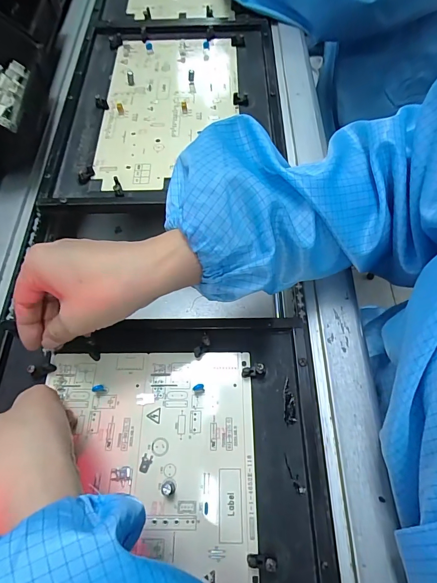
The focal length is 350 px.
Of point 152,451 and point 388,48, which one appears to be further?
point 388,48

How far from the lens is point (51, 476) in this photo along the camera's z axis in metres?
0.168

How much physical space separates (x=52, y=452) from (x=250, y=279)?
0.507ft

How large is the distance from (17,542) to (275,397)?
201mm

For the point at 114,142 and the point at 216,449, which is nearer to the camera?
the point at 216,449

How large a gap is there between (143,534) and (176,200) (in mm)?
239

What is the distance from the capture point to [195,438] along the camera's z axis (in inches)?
10.74

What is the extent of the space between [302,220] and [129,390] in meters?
0.194

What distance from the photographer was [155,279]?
0.742 feet

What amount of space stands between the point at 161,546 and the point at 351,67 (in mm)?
688

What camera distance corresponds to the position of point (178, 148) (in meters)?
0.414

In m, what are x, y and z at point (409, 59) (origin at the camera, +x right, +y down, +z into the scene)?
(0.309, -0.375, 0.557)

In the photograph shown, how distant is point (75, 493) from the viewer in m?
0.167

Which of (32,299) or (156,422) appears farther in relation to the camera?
(156,422)

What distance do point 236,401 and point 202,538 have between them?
9.7cm

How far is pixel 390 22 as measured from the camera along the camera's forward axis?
49.3 centimetres

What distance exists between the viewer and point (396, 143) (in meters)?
0.236

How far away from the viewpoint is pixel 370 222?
260mm

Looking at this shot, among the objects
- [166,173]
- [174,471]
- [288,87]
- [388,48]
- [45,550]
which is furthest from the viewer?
[388,48]

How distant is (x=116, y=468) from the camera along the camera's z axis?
26.3 cm

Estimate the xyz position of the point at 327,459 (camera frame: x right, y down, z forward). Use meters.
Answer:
(0.083, 0.129, 0.264)

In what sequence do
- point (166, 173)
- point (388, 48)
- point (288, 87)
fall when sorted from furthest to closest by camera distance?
1. point (388, 48)
2. point (288, 87)
3. point (166, 173)

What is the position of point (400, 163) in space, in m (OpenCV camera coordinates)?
(0.126, -0.089, 0.239)
